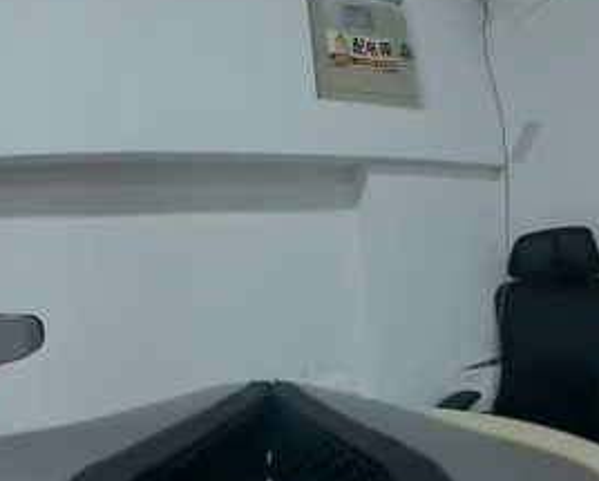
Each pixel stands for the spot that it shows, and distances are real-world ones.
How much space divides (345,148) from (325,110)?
0.142 metres

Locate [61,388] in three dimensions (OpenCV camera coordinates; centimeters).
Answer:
(-72.9, 47.6, 86.6)

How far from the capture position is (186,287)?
3.356 ft

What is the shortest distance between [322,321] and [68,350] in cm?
83.6

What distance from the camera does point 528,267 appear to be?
1149mm

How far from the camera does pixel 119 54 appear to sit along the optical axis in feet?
2.794

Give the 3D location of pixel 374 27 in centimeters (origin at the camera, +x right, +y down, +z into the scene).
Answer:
(31.4, -84.2, 119.2)

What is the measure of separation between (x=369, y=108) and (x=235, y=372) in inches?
39.09

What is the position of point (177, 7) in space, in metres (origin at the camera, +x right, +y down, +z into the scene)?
(-0.392, -0.765, 0.916)

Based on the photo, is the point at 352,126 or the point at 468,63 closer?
the point at 352,126

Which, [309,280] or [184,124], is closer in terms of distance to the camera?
[184,124]

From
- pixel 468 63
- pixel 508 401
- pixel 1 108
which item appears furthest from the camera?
pixel 468 63

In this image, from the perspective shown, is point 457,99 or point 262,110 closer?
point 262,110

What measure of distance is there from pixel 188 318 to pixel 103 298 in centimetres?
27.4

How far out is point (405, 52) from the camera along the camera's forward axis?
1225 mm

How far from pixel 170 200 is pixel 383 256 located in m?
0.733

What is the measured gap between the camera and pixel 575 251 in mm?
1002

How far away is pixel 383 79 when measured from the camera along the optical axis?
117.6cm

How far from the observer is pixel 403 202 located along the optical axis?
1176 mm

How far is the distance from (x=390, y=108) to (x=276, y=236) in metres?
0.606

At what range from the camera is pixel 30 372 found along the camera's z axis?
0.837 metres

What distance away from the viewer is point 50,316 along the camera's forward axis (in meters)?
0.878

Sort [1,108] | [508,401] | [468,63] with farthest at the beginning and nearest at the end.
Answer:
[468,63], [508,401], [1,108]
